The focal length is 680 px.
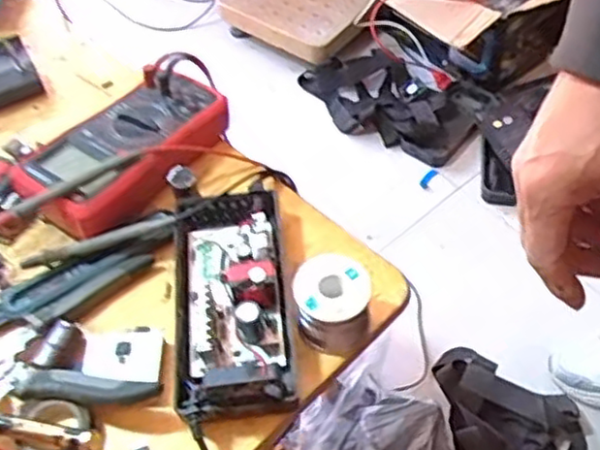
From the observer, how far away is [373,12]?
1335 millimetres

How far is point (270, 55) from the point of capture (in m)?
1.475

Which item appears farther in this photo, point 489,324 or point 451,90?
point 451,90

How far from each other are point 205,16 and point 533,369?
1.028m

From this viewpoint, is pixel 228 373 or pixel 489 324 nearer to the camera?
pixel 228 373

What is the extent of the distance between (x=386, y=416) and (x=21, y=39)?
0.633 meters

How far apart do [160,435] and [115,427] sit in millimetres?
31

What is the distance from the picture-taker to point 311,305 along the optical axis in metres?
0.461

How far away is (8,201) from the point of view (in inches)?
22.07

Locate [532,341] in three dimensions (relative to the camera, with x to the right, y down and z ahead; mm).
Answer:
(357, 179, 1045)

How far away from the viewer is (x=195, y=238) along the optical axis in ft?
1.779

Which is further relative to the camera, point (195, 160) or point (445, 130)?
point (445, 130)

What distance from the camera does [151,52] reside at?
1.545 metres

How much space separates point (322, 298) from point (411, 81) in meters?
1.012

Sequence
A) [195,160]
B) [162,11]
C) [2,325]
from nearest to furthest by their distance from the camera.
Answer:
[2,325]
[195,160]
[162,11]

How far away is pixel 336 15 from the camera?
1.417 meters

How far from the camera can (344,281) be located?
470mm

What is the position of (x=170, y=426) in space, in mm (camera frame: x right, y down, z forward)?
(-89, 138, 467)

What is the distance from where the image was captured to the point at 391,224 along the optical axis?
1.218m

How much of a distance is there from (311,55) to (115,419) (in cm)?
106.6

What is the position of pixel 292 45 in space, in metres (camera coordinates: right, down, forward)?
(-0.016, -0.376, 1.426)

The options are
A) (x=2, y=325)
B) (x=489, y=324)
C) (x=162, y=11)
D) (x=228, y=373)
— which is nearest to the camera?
(x=228, y=373)

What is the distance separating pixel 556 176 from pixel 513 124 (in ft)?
3.075
